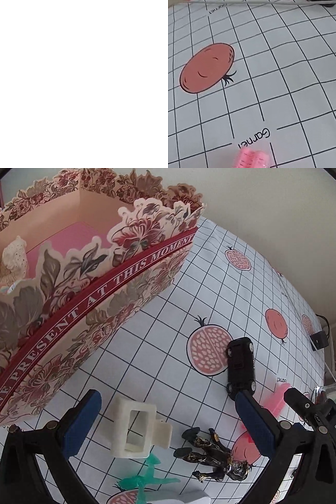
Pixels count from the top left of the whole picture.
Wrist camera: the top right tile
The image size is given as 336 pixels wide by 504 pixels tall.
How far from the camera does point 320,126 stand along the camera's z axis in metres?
0.154

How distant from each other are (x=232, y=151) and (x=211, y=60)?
11.0 cm

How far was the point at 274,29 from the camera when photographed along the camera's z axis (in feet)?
0.743

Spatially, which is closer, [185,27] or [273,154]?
[273,154]

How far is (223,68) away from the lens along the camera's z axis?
0.697ft

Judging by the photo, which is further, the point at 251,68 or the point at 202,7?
the point at 202,7

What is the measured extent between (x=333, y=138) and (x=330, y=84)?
50 millimetres

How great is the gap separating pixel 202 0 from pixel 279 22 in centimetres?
15.8

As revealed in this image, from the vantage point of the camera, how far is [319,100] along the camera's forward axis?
16.6cm

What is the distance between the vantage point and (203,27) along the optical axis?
0.266 meters

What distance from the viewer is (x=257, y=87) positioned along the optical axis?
0.188 meters

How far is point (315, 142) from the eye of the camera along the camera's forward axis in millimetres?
147

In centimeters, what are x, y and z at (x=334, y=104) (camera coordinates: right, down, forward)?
(7.1, 1.4, 16.1)

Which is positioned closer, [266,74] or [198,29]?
[266,74]

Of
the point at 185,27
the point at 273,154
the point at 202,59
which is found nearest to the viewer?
the point at 273,154

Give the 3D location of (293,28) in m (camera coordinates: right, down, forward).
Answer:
(0.047, -0.066, 0.221)

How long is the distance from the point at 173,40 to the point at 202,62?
8.3cm

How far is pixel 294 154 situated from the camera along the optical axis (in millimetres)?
147

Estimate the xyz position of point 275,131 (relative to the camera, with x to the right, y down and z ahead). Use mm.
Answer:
(19, 39, 161)

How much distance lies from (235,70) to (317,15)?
0.399ft

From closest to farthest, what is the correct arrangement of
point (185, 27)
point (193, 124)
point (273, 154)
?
point (273, 154) → point (193, 124) → point (185, 27)

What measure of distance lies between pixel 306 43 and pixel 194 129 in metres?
0.144

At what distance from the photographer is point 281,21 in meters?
0.232
